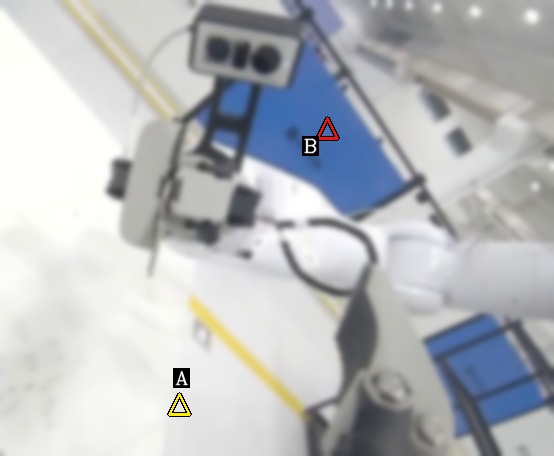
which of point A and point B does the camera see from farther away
Measured from the camera, the farther of point A and point B is point B.
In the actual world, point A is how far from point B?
In the real scene, point A and point B are separated by 6.7 ft, point to point.
